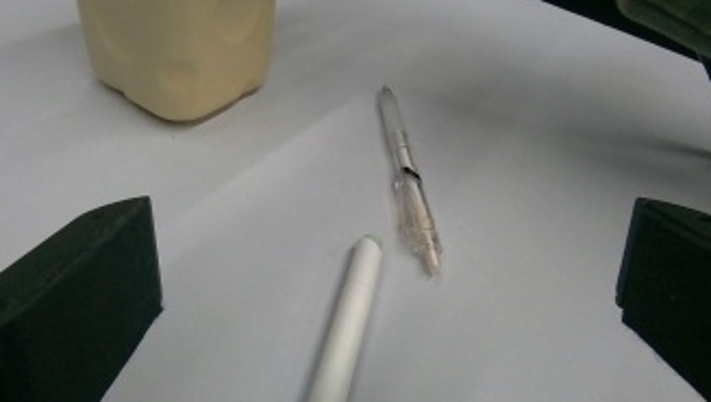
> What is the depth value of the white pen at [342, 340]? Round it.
about 18 centimetres
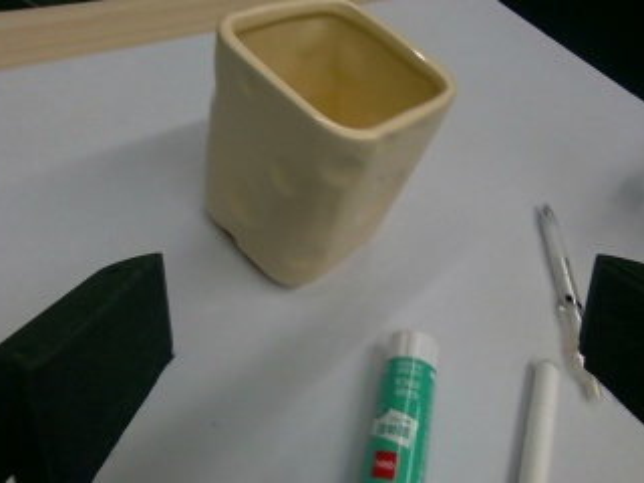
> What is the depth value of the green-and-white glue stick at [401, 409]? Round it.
about 19 centimetres
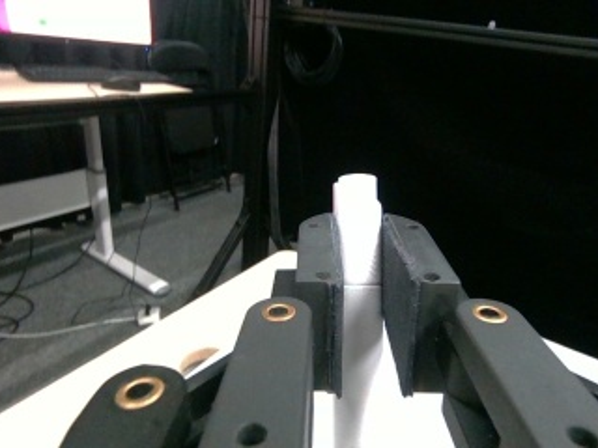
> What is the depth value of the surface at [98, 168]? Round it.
about 158 centimetres
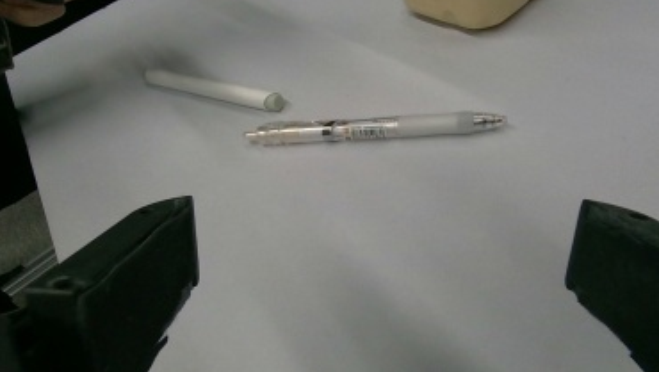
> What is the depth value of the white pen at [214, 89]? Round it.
about 27 centimetres
